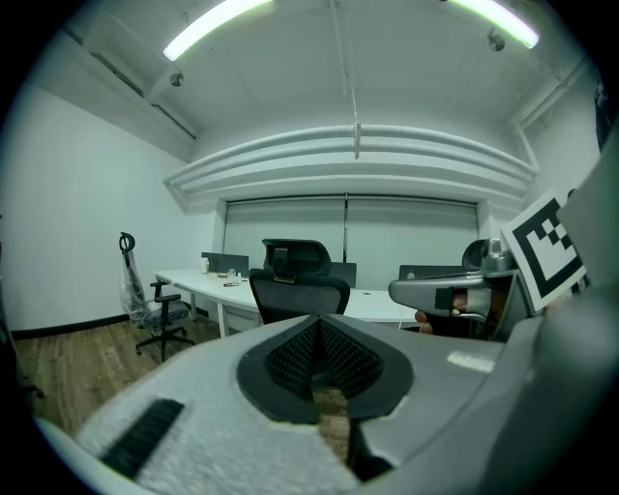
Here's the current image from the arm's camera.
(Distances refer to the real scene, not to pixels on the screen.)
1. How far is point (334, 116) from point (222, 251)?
2.30 meters
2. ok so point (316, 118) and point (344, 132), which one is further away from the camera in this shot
I think point (316, 118).
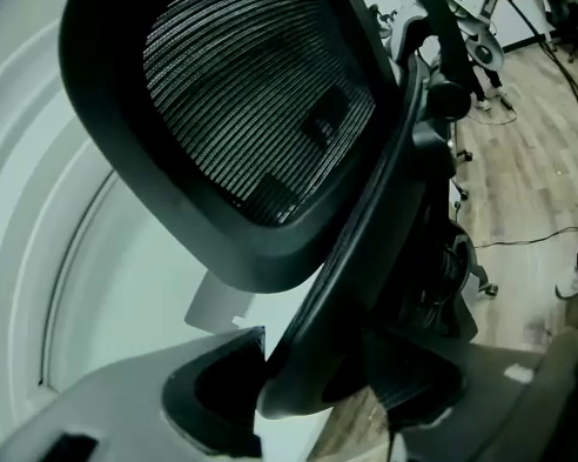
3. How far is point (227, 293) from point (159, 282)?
0.43 meters
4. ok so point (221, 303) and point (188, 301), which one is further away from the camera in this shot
I think point (188, 301).
